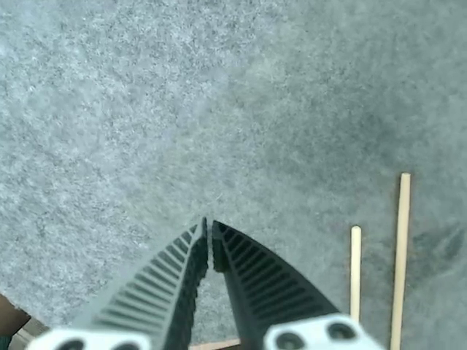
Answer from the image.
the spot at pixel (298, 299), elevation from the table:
10.6 cm
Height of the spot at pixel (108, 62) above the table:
0.0 cm
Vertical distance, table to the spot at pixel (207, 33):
0.0 cm
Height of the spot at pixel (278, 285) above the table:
9.9 cm
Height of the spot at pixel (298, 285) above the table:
10.0 cm
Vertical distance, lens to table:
17.8 cm
